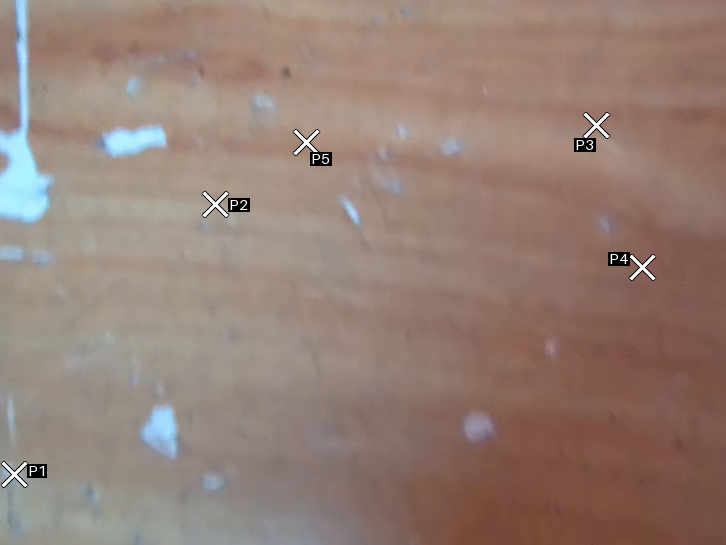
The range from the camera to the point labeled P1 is 4.6 inches.
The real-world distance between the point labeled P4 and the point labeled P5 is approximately 2.2 inches.
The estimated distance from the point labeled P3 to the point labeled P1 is 4.2 inches.
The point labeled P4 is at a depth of 3.7 inches.
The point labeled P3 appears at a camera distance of 3.8 inches.
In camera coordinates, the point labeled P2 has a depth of 4.3 inches.
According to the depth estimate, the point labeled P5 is 4.2 inches from the camera.
